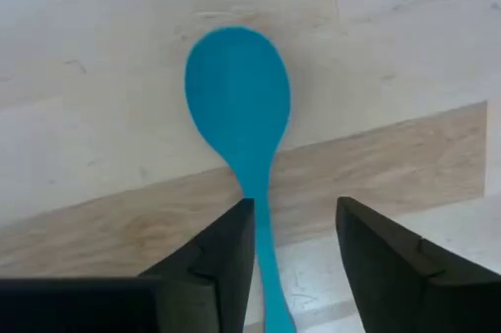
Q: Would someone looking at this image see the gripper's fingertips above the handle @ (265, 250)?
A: yes
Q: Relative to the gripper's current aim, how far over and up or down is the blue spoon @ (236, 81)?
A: left 23 mm, up 41 mm
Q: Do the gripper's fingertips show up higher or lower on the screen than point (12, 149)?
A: lower
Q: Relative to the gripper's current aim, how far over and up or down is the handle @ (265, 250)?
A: left 13 mm, down 35 mm
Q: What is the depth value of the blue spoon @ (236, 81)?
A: 117 mm
